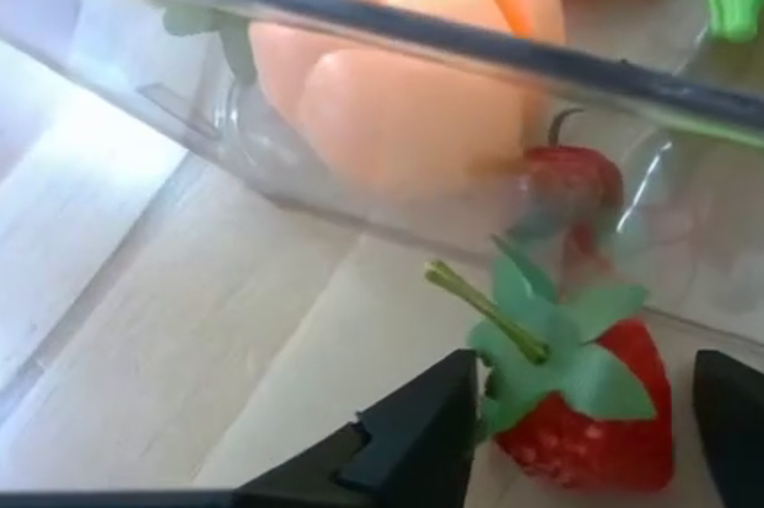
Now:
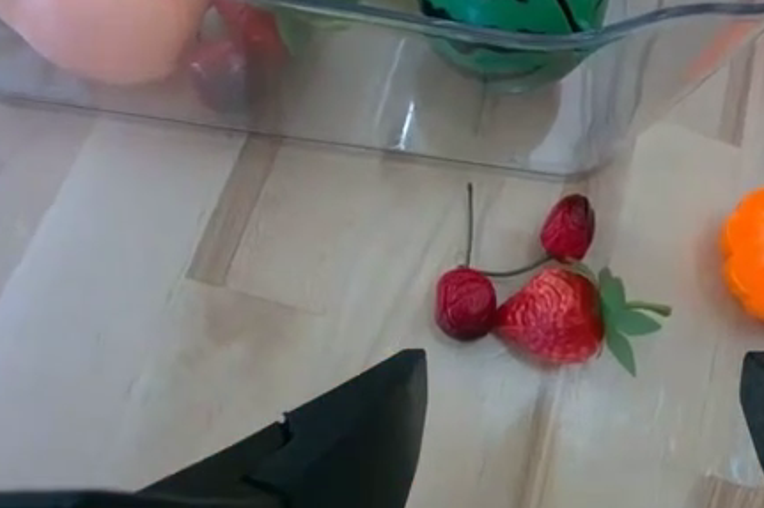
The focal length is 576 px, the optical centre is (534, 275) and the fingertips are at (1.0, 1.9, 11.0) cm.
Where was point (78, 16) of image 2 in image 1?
[371, 115]
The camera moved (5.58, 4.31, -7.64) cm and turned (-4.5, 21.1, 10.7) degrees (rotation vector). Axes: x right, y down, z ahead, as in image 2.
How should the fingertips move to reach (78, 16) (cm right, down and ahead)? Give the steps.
Match in image 1: (371, 115)
Lens distortion: small
With the camera's turn undone = (371, 115) rotated by (4.5, -21.1, -10.7) degrees = (52, 88)
Parallax in y = 88 - 16 = 72 px
Pixels from centre = 88 - 275 = -187 px
Depth = (focal length · move down - pixels from centre · move ahead) / parallax = (576 · 4.31 - (-187) · (-7.64)) / 72 = (2482.56 - 1428.68) / 72 = 1053.88 / 72 = 14.6 cm
Right of the camera ≈ -11.7 cm
Down from the camera ≈ -6.7 cm
From the fingertips = (right, down, depth) - fingertips = (-11.7, -6.7, 14.6) - (1.0, 1.9, 11.0) = (-12.7, -8.6, 3.6) cm
Between the fingers? no
